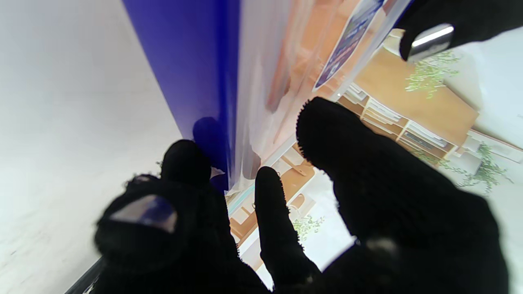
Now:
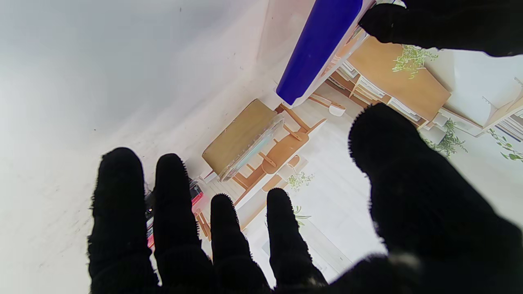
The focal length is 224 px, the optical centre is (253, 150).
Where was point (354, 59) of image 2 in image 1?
[362, 81]
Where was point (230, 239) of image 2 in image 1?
moved
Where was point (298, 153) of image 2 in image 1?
[302, 192]
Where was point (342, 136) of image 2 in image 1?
hidden
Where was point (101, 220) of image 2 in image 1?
on the gripper
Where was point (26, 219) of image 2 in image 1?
out of view
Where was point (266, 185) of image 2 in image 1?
hidden
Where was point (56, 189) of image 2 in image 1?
out of view
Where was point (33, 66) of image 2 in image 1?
out of view
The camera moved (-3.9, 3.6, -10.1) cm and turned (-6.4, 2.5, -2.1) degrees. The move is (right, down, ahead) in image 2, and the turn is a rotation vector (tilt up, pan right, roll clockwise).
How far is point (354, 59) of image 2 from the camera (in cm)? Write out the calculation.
Match in image 1: (362, 81)
Lens distortion: small
With the camera's turn undone = (362, 81) rotated by (6.4, -2.5, 2.1) degrees = (357, 58)
Shift in x = 357 − 354 = 3 px, too small to triangulate
Depth ≈ 79.9 cm
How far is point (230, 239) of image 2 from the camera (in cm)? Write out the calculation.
Match in image 1: it moved, so can't triangulate
Depth ≈ 12.2 cm
